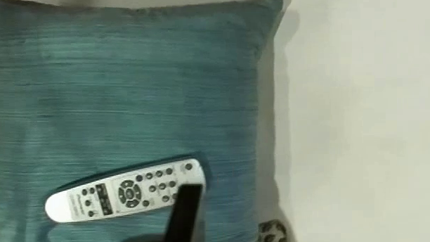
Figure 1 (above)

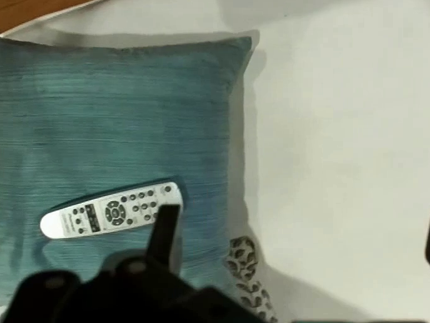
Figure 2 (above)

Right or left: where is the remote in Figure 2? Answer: left
